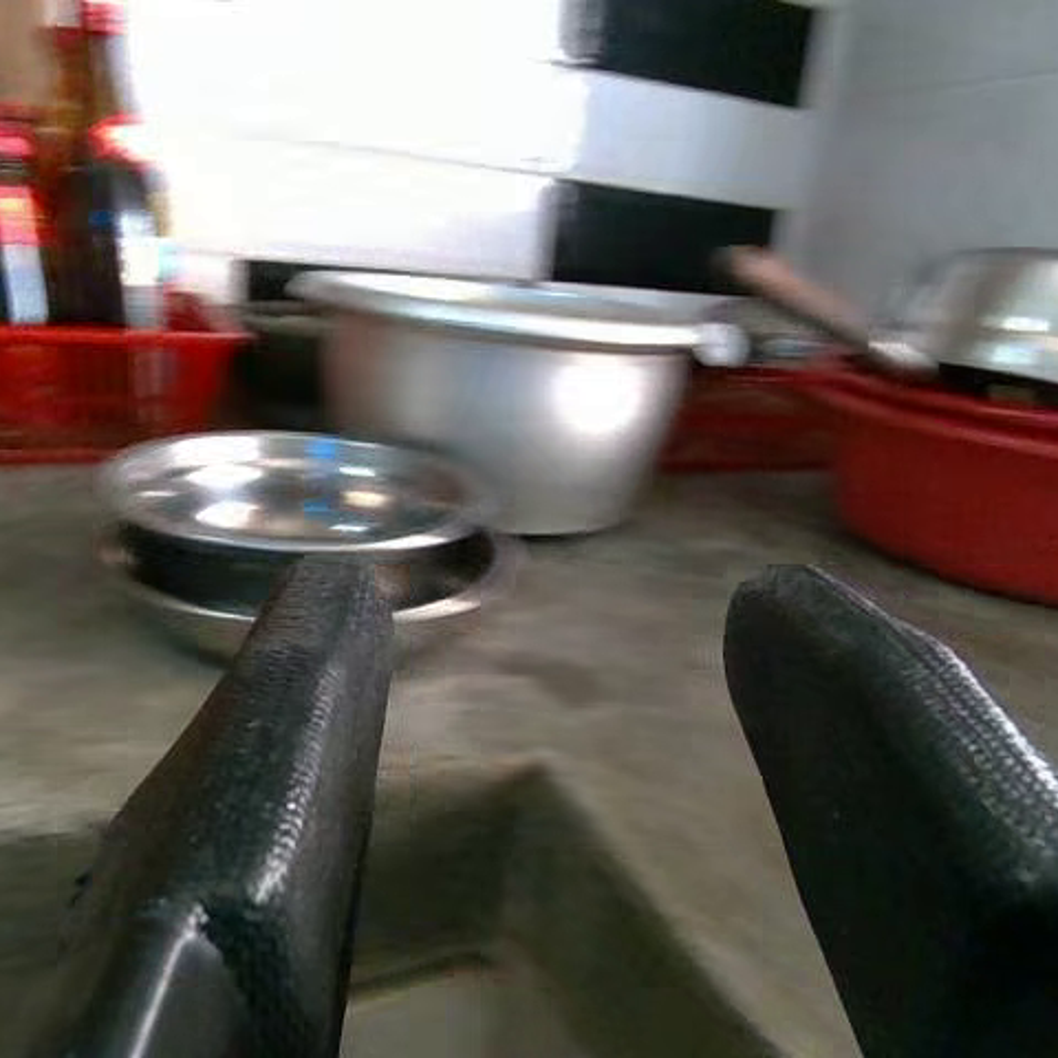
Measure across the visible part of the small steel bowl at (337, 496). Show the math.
True size ≈ 15.8 cm
Edges: (99, 481), (493, 506)
Size in pixels = √((493 - 99)² + (506 - 481)²) = 395 px
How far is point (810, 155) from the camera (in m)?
0.912
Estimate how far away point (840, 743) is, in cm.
7.5
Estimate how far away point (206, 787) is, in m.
0.061
